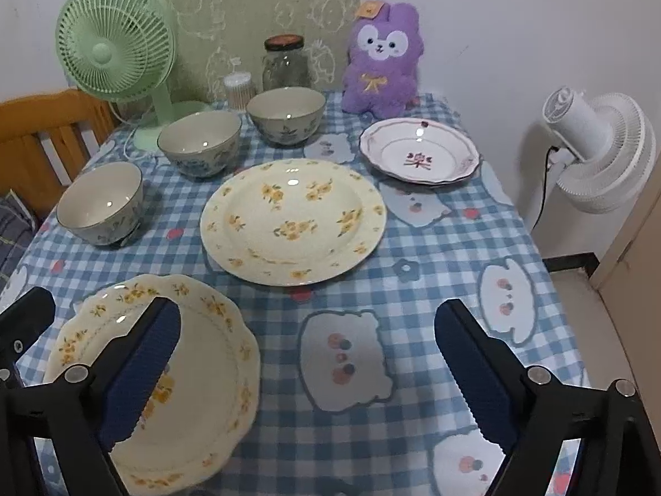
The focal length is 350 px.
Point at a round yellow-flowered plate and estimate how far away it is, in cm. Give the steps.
Pixel: (286, 221)
Edge pixels: (201, 222), (385, 222)
Apparent span = 385 - 201 = 184 px
Real span ~ 20.3 cm
Distance = focal length * real span / apparent span = 350 * 20.3 / 184 = 38.6 cm
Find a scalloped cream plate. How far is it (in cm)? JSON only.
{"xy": [198, 413], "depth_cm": 23.8}
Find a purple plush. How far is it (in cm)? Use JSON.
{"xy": [385, 43], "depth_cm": 53.8}
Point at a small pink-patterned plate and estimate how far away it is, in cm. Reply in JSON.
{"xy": [413, 150], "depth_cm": 50.9}
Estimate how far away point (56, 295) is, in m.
0.342
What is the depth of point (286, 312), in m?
0.323
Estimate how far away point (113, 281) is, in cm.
35.9
